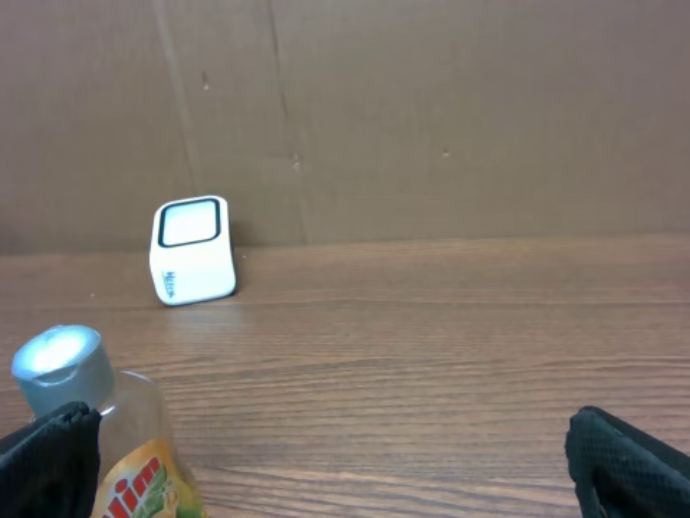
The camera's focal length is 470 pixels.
required lateral move for the bottle cap: left
the bottle cap approach-axis distance ahead of gripper: 7.4 cm
